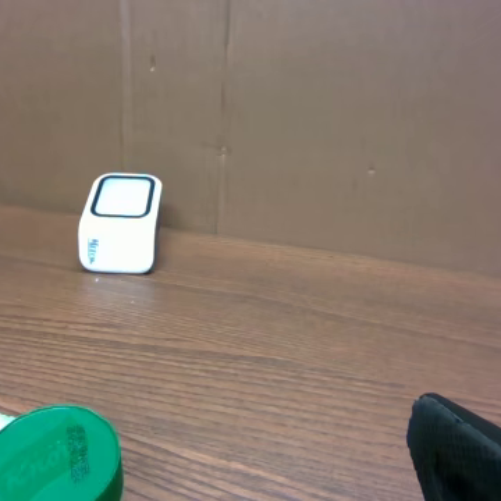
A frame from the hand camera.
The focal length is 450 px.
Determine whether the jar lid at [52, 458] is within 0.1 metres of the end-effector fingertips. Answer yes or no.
No

